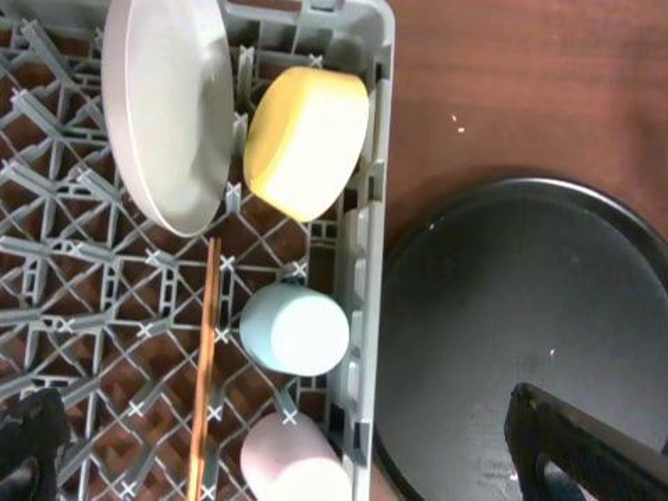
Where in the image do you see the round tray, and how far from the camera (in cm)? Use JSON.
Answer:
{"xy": [540, 348], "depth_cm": 46.5}

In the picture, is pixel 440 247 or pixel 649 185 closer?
pixel 440 247

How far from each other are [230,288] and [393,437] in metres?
0.205

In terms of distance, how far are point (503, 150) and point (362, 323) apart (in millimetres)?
261

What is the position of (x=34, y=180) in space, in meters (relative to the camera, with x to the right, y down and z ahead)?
(-0.253, -0.059, 0.357)

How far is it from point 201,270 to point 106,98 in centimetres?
20.0

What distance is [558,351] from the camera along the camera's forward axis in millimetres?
468

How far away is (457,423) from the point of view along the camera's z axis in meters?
0.440

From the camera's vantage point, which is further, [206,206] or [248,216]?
[248,216]

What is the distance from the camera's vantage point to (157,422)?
0.376 meters

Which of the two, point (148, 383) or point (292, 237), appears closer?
point (148, 383)

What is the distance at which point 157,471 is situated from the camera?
37.1 cm

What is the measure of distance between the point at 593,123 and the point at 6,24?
584 mm

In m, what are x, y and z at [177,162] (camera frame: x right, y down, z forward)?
(-0.112, -0.063, 0.313)

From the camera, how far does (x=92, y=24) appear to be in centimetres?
38.2

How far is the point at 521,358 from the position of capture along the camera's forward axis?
46.0 cm

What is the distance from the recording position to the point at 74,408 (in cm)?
35.7

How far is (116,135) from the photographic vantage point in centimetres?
22.5

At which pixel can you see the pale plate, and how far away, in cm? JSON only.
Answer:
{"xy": [167, 112], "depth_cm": 30.0}
